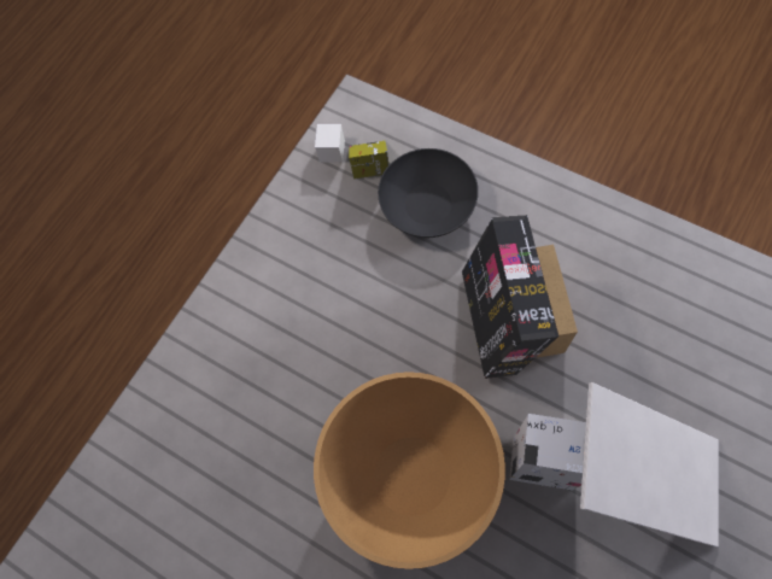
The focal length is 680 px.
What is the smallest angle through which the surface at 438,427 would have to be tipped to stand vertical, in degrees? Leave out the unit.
45
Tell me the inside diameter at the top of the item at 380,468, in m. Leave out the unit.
0.158
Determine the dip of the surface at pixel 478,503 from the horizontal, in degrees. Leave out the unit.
62
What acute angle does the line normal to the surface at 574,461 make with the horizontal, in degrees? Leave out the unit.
90
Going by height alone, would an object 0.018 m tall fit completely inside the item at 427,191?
yes
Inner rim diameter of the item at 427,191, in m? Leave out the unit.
0.109
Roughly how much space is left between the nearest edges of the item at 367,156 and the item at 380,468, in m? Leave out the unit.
0.265
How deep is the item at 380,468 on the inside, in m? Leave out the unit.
0.082
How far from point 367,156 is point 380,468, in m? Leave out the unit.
0.340
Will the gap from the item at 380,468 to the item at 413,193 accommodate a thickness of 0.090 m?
yes
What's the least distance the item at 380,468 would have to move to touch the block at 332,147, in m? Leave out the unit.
0.293
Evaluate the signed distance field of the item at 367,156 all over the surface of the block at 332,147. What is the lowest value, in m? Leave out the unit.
0.007
